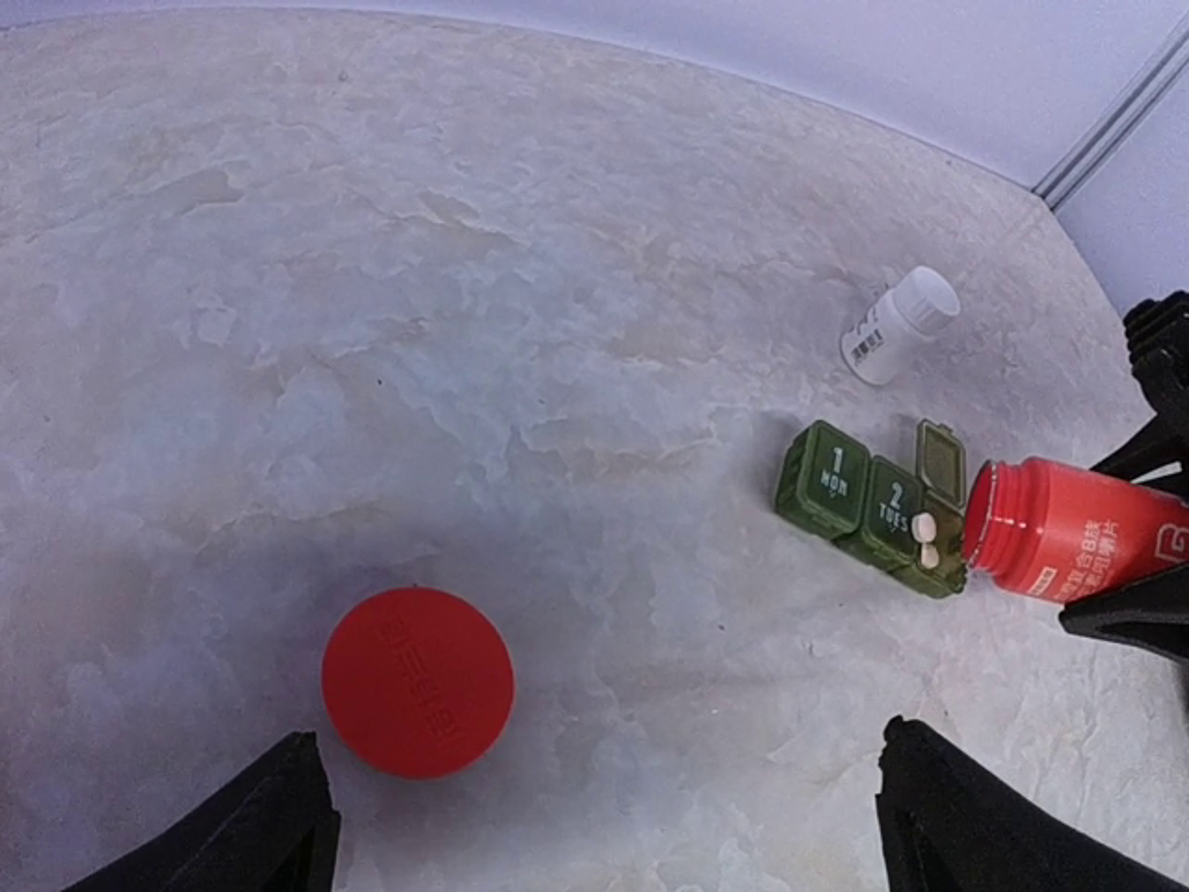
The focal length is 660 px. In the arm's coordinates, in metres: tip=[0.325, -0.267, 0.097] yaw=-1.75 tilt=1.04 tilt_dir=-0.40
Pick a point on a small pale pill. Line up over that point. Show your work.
Small pale pill: pixel (922, 524)
Spot straight below the gripper: (496, 787)
Error right in the picture ≈ 0.159 m
Error up in the picture ≈ 0.089 m
Picture right, in the arm's axes = (cos(yaw), sin(yaw)) = (cos(-1.75), sin(-1.75)) = (-0.178, -0.984)
Picture up, in the arm's axes = (-sin(yaw), cos(yaw)) = (0.984, -0.178)
Move = error right × picture right + error up × picture up = 0.159 × (-0.178, -0.984) + 0.089 × (0.984, -0.178) = (0.059, -0.172) m
New position = tip + move = (0.325, -0.267) + (0.059, -0.172) = (0.384, -0.439) m
Distance to move = √(0.059² + (-0.172)²) = 0.182 m
Lined up to begin with (within 0.02 m)? 0.182 ≥ 0.02, so no
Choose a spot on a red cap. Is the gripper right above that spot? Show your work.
Red cap: pixel (418, 686)
Spot straight below the gripper: (496, 787)
Error right in the picture ≈ -0.024 m
Error up in the picture ≈ 0.024 m
Picture right, in the arm's axes = (cos(yaw), sin(yaw)) = (cos(-1.75), sin(-1.75)) = (-0.178, -0.984)
Picture up, in the arm's axes = (-sin(yaw), cos(yaw)) = (0.984, -0.178)
Move = error right × picture right + error up × picture up = -0.024 × (-0.178, -0.984) + 0.024 × (0.984, -0.178) = (0.028, 0.019) m
New position = tip + move = (0.325, -0.267) + (0.028, 0.019) = (0.353, -0.248) m
Distance to move = √(0.028² + 0.019²) = 0.034 m
Lined up (within 0.02 m)? 0.034 ≥ 0.02, so no
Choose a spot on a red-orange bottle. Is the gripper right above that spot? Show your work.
Red-orange bottle: pixel (1063, 534)
Spot straight below the gripper: (496, 787)
Error right in the picture ≈ 0.174 m
Error up in the picture ≈ 0.061 m
Picture right, in the arm's axes = (cos(yaw), sin(yaw)) = (cos(-1.75), sin(-1.75)) = (-0.178, -0.984)
Picture up, in the arm's axes = (-sin(yaw), cos(yaw)) = (0.984, -0.178)
Move = error right × picture right + error up × picture up = 0.174 × (-0.178, -0.984) + 0.061 × (0.984, -0.178) = (0.029, -0.182) m
New position = tip + move = (0.325, -0.267) + (0.029, -0.182) = (0.354, -0.449) m
Distance to move = √(0.029² + (-0.182)²) = 0.184 m
Lined up (within 0.02 m)? 0.184 ≥ 0.02, so no
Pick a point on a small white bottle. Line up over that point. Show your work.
Small white bottle: pixel (905, 320)
Spot straight below the gripper: (496, 787)
Error right in the picture ≈ 0.165 m
Error up in the picture ≈ 0.180 m
Picture right, in the arm's axes = (cos(yaw), sin(yaw)) = (cos(-1.75), sin(-1.75)) = (-0.178, -0.984)
Picture up, in the arm's axes = (-sin(yaw), cos(yaw)) = (0.984, -0.178)
Move = error right × picture right + error up × picture up = 0.165 × (-0.178, -0.984) + 0.180 × (0.984, -0.178) = (0.148, -0.194) m
New position = tip + move = (0.325, -0.267) + (0.148, -0.194) = (0.473, -0.461) m
Distance to move = √(0.148² + (-0.194)²) = 0.244 m
Lined up to begin with (within 0.02 m)? 0.244 ≥ 0.02, so no
